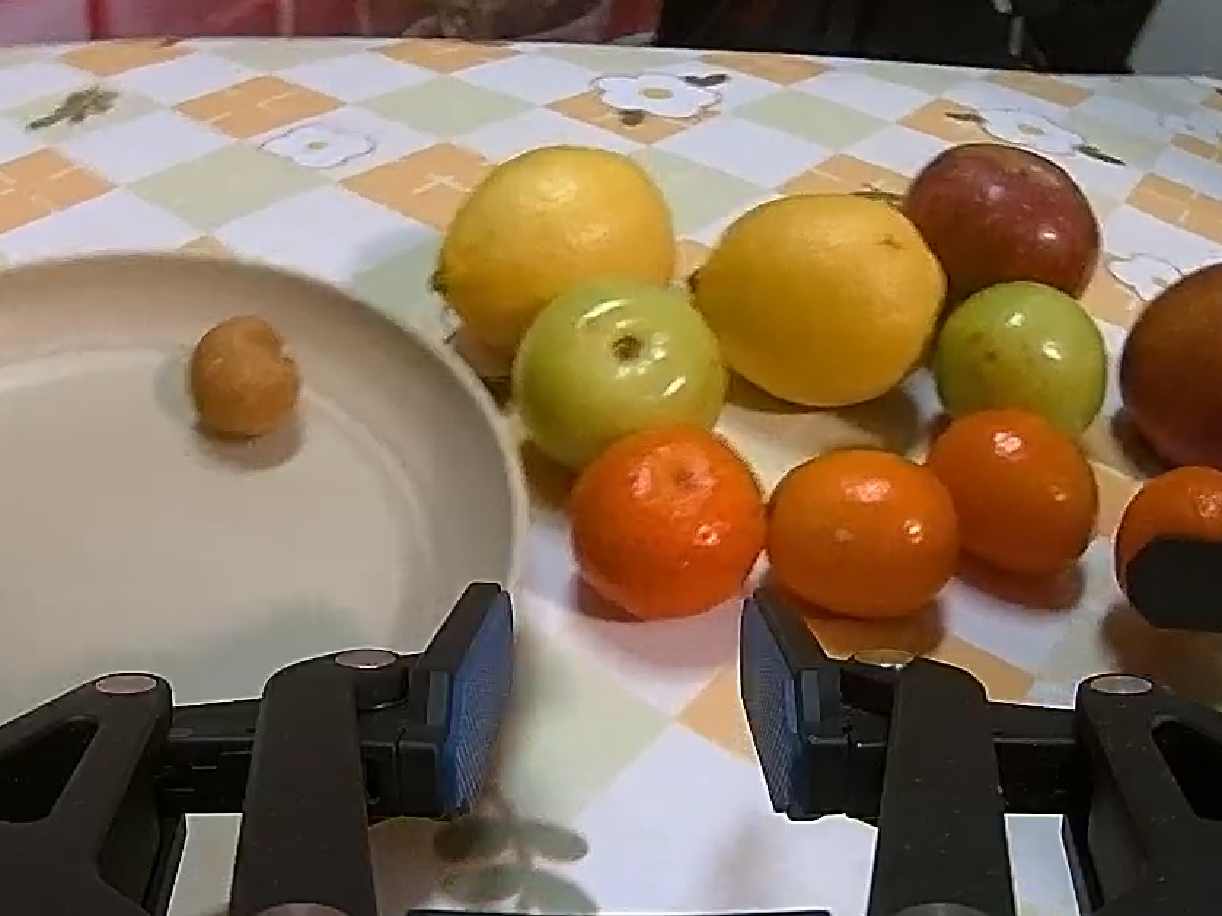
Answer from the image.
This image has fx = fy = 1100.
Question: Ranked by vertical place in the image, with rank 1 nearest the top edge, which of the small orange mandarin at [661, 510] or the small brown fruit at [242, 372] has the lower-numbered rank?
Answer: the small brown fruit

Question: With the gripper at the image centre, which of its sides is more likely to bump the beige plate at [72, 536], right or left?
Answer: left

